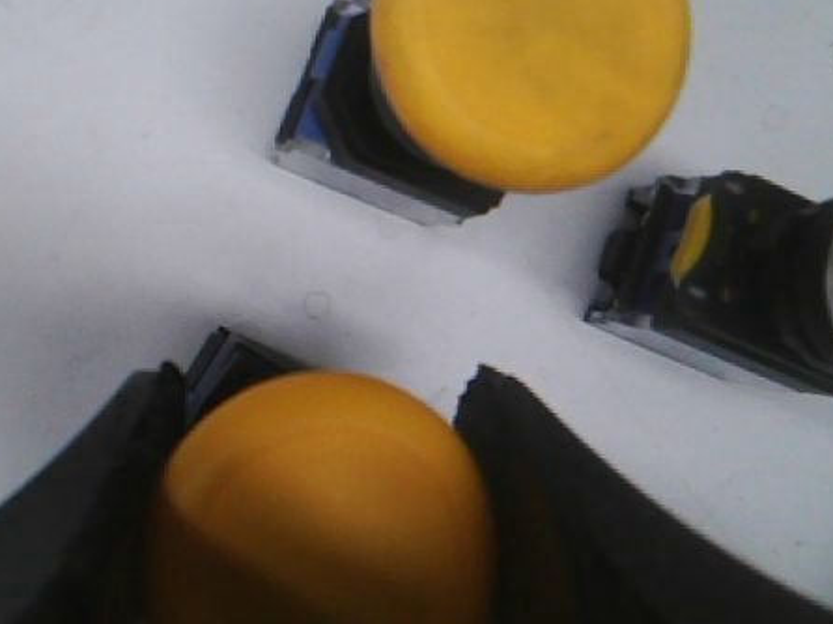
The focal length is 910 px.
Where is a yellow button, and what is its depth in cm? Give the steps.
Pixel: (531, 12)
Edges: (372, 28), (688, 28)
Apparent size = 688 - 372 = 316 px
Real size ~ 3.7 cm
Depth = focal length * real size / apparent size = 910 * 3.7 / 316 = 10.7 cm
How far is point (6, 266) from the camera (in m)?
0.163
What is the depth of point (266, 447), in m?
0.096
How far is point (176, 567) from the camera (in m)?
0.095
